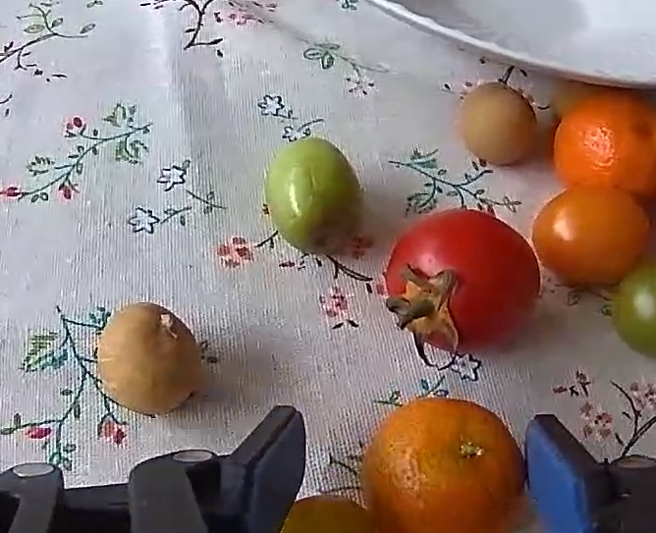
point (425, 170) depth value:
23 cm
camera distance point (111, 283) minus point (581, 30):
-9 cm
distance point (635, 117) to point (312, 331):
12 cm
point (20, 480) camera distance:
9 cm
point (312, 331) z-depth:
19 cm
